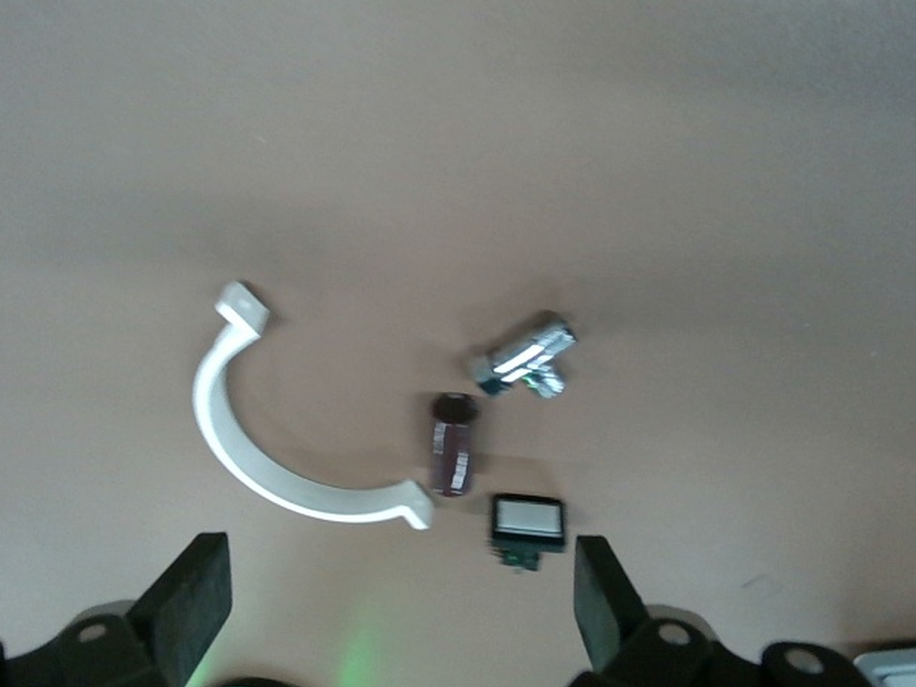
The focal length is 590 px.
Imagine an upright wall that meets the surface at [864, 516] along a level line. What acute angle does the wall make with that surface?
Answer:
Roughly 90 degrees.
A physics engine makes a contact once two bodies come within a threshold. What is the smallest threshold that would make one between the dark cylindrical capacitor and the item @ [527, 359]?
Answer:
Roughly 0.02 m.
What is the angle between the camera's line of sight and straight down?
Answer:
Roughly 32 degrees.
